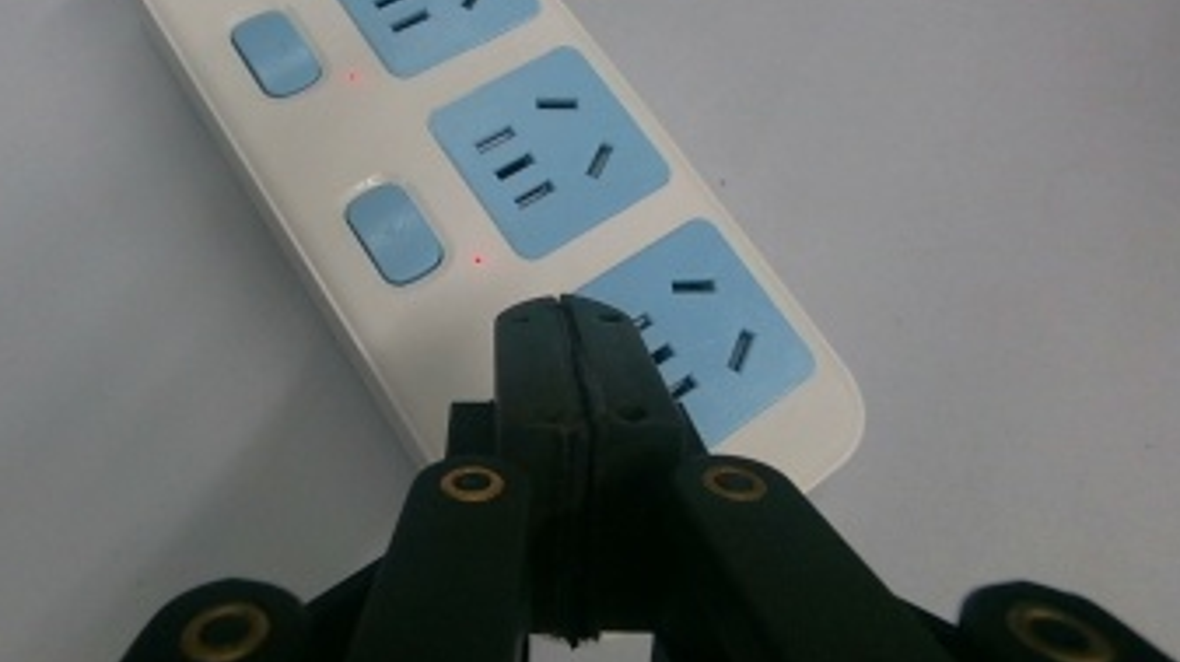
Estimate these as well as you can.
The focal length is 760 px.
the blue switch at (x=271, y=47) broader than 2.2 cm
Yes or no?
No
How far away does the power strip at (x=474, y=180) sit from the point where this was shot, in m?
0.135 m
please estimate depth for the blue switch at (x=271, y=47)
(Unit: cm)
13.9 cm
